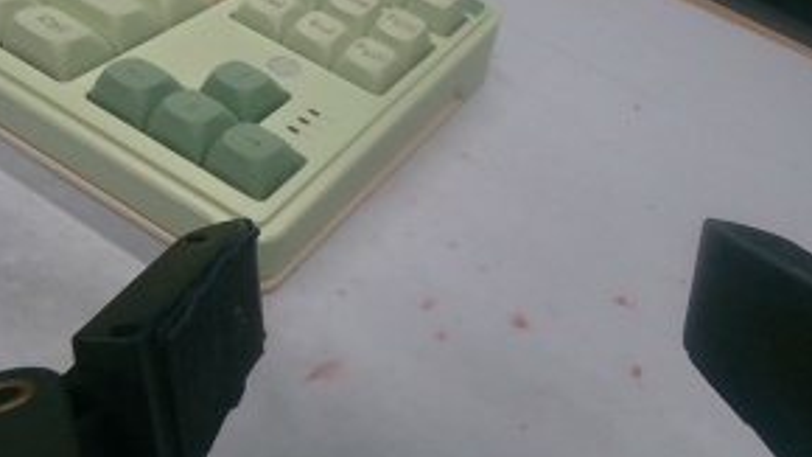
Q1. Now find how far the Ctrl key @ [51, 40] is from the keyboard @ [217, 54].
[A] 6.1 centimetres
[B] 4.3 centimetres
A1. B

Q2. Would you mind estimating how wide the Ctrl key @ [51, 40] is?
A2. 1.5 centimetres

